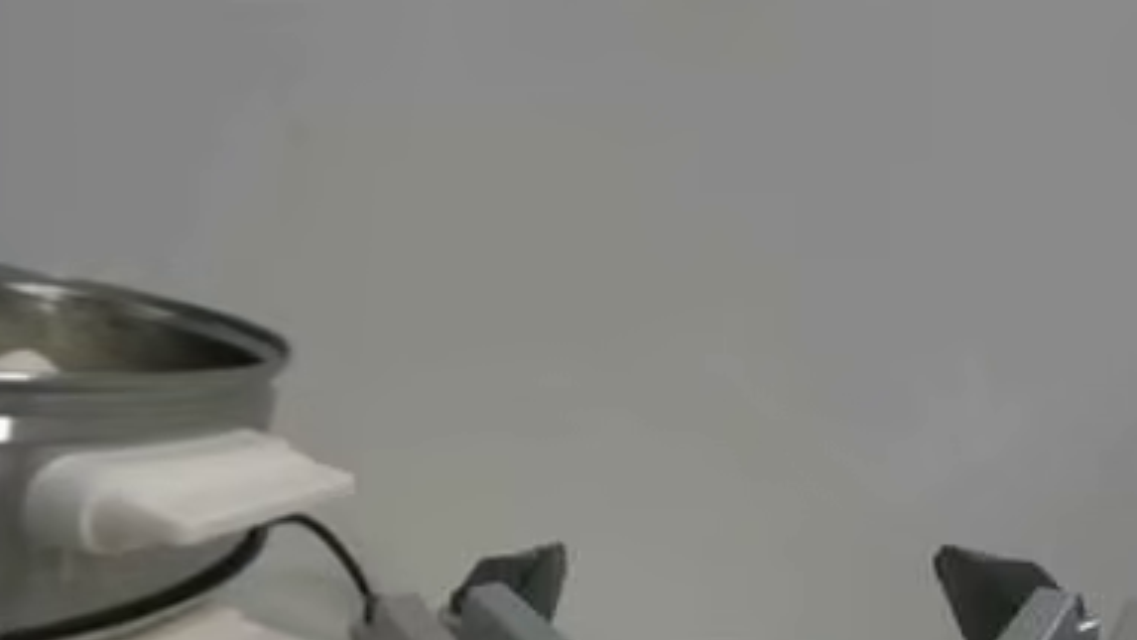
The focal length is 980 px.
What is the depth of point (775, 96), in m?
0.570
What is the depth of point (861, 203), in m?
0.557
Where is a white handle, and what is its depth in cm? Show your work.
Location: (180, 492)
Opposite edges: (29, 513), (342, 470)
Size in pixels = √((342 − 29)² + (513 − 470)²) = 316 px
Actual size ≈ 9.1 cm
Distance from the camera = focal length × actual size / size in pixels = 980 × 9.1 / 316 = 28.2 cm
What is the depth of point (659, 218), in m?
0.586
